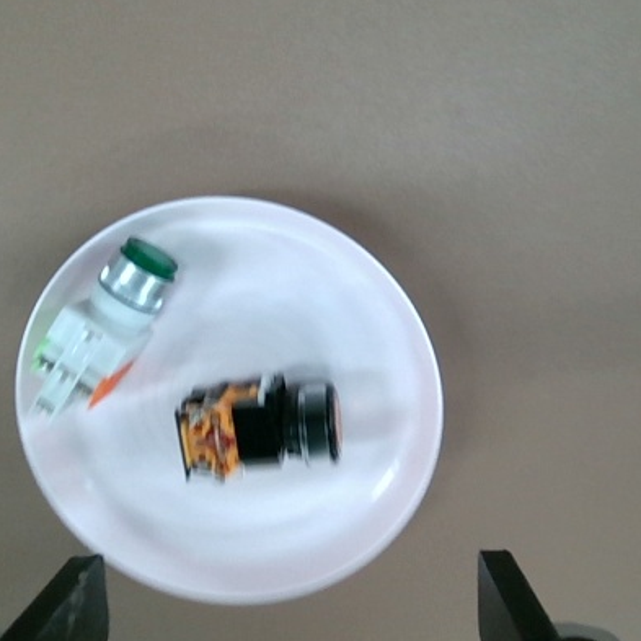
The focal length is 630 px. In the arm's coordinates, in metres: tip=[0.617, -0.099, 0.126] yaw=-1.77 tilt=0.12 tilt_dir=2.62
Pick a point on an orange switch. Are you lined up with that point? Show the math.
Orange switch: at (258, 428)
Spot straight below the gripper: (313, 421)
Gap right in the picture ≈ -0.023 m
Gap up in the picture ≈ -0.004 m
Picture right, in the arm's axes = (cos(yaw), sin(yaw)) = (cos(-1.77), sin(-1.77)) = (-0.198, -0.980)
Picture up, in the arm's axes = (-sin(yaw), cos(yaw)) = (0.980, -0.198)
Move = gap right × picture right + gap up × picture up = -0.023 × (-0.198, -0.980) + (-0.004) × (0.980, -0.198) = (0.001, 0.023) m
Target = tip + move = (0.617, -0.099) + (0.001, 0.023) = (0.618, -0.076) m
Length of the move = √(0.001² + 0.023²) = 0.023 m
Lined up (within 0.02 m)? 0.023 ≥ 0.02, so no
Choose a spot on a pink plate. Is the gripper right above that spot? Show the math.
Pink plate: at (297, 292)
Spot straight below the gripper: (313, 421)
Gap right in the picture ≈ -0.007 m
Gap up in the picture ≈ 0.050 m
Picture right, in the arm's axes = (cos(yaw), sin(yaw)) = (cos(-1.77), sin(-1.77)) = (-0.198, -0.980)
Picture up, in the arm's axes = (-sin(yaw), cos(yaw)) = (0.980, -0.198)
Move = gap right × picture right + gap up × picture up = -0.007 × (-0.198, -0.980) + 0.050 × (0.980, -0.198) = (0.050, -0.003) m
Target = tip + move = (0.617, -0.099) + (0.050, -0.003) = (0.667, -0.102) m
Length of the move = √(0.050² + (-0.003)²) = 0.050 m
Lined up (within 0.02 m)? 0.050 ≥ 0.02, so no
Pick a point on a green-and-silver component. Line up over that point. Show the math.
Green-and-silver component: at (103, 328)
Spot straight below the gripper: (313, 421)
Gap right in the picture ≈ -0.083 m
Gap up in the picture ≈ 0.040 m
Picture right, in the arm's axes = (cos(yaw), sin(yaw)) = (cos(-1.77), sin(-1.77)) = (-0.198, -0.980)
Picture up, in the arm's axes = (-sin(yaw), cos(yaw)) = (0.980, -0.198)
Move = gap right × picture right + gap up × picture up = -0.083 × (-0.198, -0.980) + 0.040 × (0.980, -0.198) = (0.056, 0.073) m
Target = tip + move = (0.617, -0.099) + (0.056, 0.073) = (0.673, -0.026) m
Length of the move = √(0.056² + 0.073²) = 0.092 m
Lined up before the move (within 0.02 m)? 0.092 ≥ 0.02, so no
